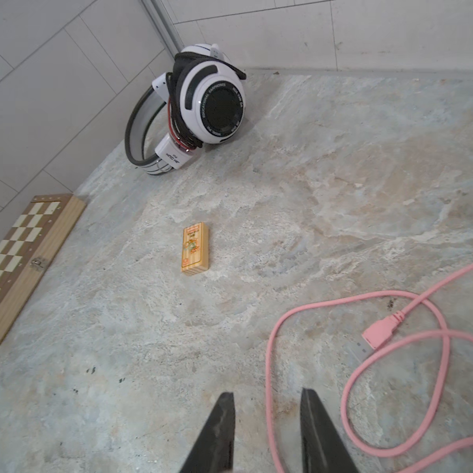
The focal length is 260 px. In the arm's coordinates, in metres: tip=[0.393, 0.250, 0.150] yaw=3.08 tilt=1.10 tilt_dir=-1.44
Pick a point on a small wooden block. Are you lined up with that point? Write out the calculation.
Small wooden block: pixel (194, 248)
Going straight down, the gripper lands at: (325, 428)
Gap right in the image: about -0.129 m
Gap up in the image: about 0.170 m
Image right, in the arm's axes = (cos(yaw), sin(yaw)) = (cos(3.08), sin(3.08)) = (-0.998, 0.062)
Image up, in the arm's axes = (-sin(yaw), cos(yaw)) = (-0.062, -0.998)
Move = gap right * image right + gap up * image up = -0.129 * (-0.998, 0.062) + 0.170 * (-0.062, -0.998) = (0.118, -0.178) m
New position = tip + move = (0.393, 0.250) + (0.118, -0.178) = (0.511, 0.072) m
Distance to move = sqrt(0.118^2 + (-0.178)^2) = 0.214 m
Lined up (within 0.02 m)? 0.214 >= 0.02, so no
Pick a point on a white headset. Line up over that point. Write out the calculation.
White headset: pixel (213, 107)
Going straight down, the gripper lands at: (325, 428)
Gap right in the image: about -0.093 m
Gap up in the image: about 0.346 m
Image right, in the arm's axes = (cos(yaw), sin(yaw)) = (cos(3.08), sin(3.08)) = (-0.998, 0.062)
Image up, in the arm's axes = (-sin(yaw), cos(yaw)) = (-0.062, -0.998)
Move = gap right * image right + gap up * image up = -0.093 * (-0.998, 0.062) + 0.346 * (-0.062, -0.998) = (0.071, -0.351) m
New position = tip + move = (0.393, 0.250) + (0.071, -0.351) = (0.464, -0.101) m
Distance to move = sqrt(0.071^2 + (-0.351)^2) = 0.358 m
Lined up to begin with (within 0.02 m)? 0.358 >= 0.02, so no
